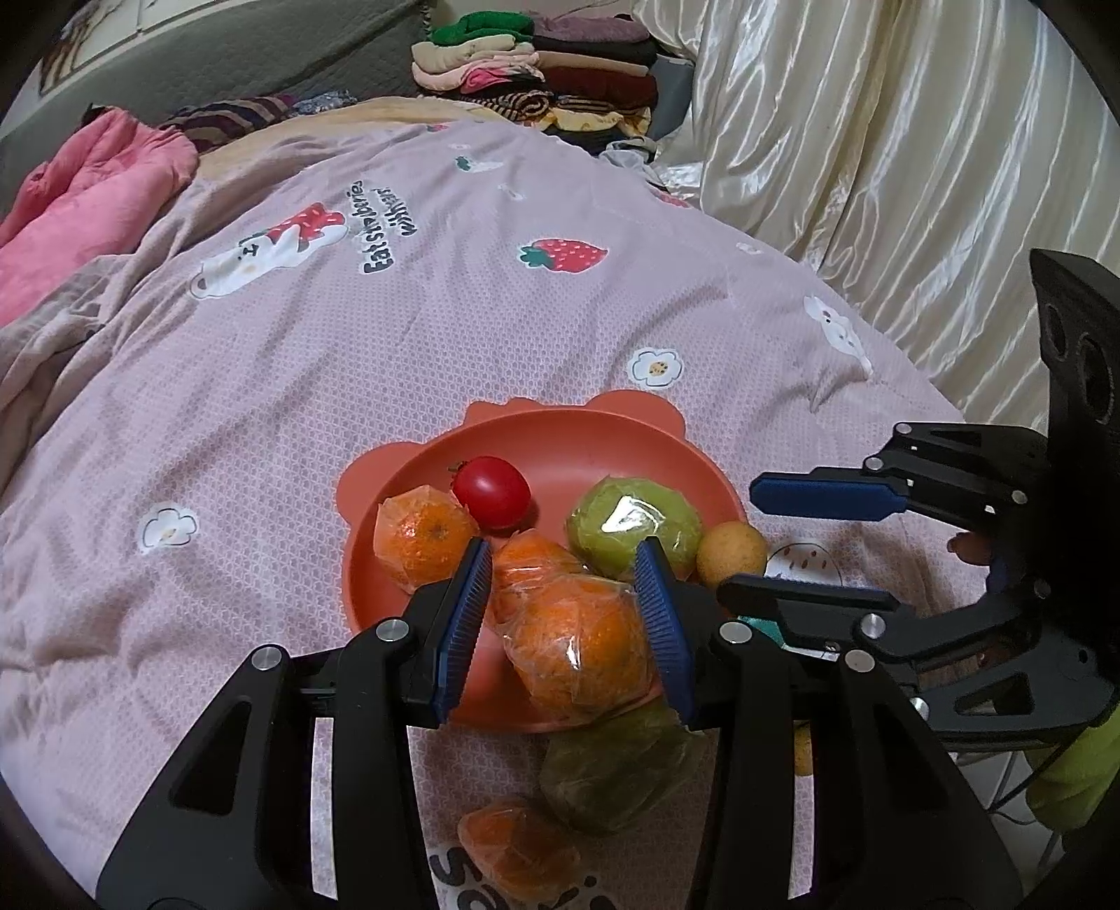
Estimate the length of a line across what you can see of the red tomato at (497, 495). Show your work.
Actual size ≈ 3.3 cm
Endpoints: (467, 461), (520, 521)
Size in the image = sqrt((520 - 467)^2 + (521 - 461)^2) = 80 px
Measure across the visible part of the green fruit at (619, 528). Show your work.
Actual size ≈ 4.8 cm
Endpoints: (567, 528), (702, 528)
Size in the image = 702 - 567 = 135 px
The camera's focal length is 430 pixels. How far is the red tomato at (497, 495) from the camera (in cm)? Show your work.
Depth = focal length * actual size / size in the image = 430 * 3.3 / 80 = 17.7 cm
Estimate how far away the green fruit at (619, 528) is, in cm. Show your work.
Depth = focal length * actual size / size in the image = 430 * 4.8 / 135 = 15.3 cm
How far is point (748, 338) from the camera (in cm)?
26.9
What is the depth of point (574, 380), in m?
0.23
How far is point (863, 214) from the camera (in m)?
0.98
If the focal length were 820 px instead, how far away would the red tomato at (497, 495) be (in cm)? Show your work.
Depth = focal length * actual size / size in the image = 820 * 3.3 / 80 = 33.8 cm
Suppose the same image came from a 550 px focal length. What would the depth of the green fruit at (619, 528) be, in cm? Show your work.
Depth = focal length * actual size / size in the image = 550 * 4.8 / 135 = 19.6 cm
